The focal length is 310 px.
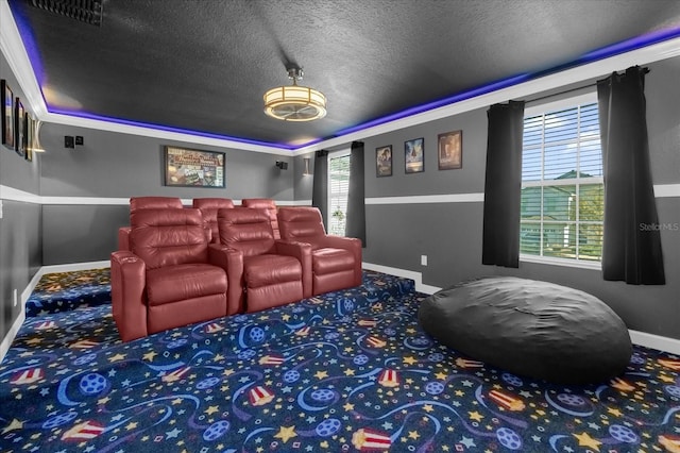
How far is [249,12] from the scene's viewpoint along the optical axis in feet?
7.06

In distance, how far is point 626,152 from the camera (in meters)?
2.57

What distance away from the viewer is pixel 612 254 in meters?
2.66

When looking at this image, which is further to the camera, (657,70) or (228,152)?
(228,152)

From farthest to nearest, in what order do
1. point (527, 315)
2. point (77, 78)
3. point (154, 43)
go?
point (77, 78) > point (154, 43) > point (527, 315)

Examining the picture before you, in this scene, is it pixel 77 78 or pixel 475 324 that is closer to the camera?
pixel 475 324

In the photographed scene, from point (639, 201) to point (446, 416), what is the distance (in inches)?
93.6

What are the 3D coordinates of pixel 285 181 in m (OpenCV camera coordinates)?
(-1.19, -0.98, 6.80)

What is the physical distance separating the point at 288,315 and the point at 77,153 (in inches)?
165

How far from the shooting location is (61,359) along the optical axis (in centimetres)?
200

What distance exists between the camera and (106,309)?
297 centimetres

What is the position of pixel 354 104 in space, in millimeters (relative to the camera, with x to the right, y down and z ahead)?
(185, -1565, 4012)

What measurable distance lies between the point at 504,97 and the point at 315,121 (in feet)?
8.56

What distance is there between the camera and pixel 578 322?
78.6 inches

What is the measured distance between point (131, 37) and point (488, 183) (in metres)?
3.57

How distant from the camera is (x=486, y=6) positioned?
2.07 m

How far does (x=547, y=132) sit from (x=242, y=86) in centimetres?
325

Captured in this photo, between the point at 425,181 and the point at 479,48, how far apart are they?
1850 millimetres

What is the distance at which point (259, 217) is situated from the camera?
12.1 feet

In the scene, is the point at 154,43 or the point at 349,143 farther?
the point at 349,143

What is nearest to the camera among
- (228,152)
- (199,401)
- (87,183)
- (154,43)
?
(199,401)

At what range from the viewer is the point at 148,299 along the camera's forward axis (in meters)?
2.36

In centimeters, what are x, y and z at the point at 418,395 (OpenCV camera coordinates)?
(47, 102, 189)
